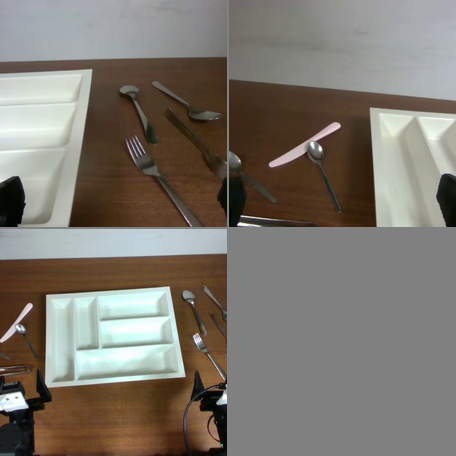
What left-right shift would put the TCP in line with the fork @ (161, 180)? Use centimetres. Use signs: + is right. 5.2
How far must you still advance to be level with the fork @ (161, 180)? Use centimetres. 13.9
